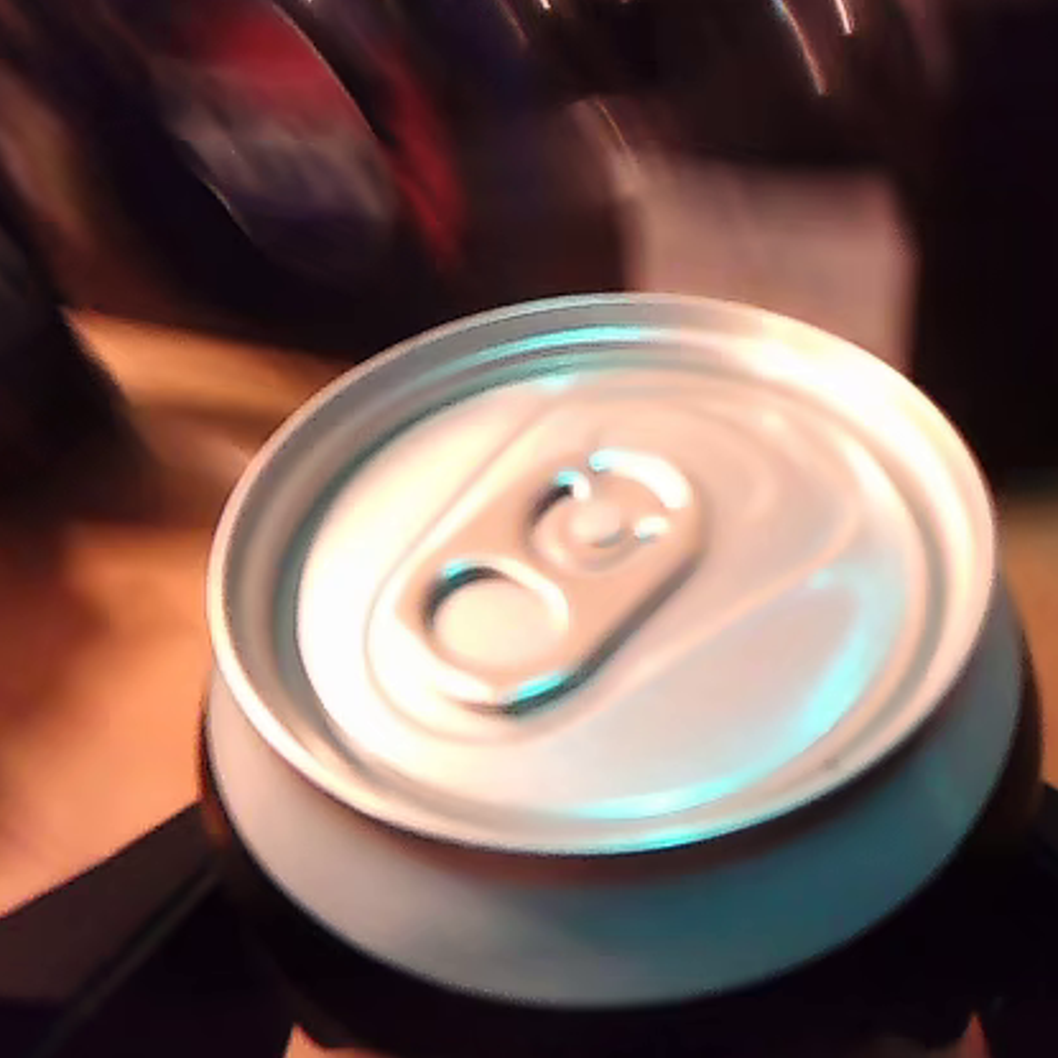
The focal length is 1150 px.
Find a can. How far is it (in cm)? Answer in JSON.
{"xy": [625, 725], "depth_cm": 7.0}
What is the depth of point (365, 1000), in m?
0.069
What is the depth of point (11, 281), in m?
0.294
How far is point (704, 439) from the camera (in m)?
0.086
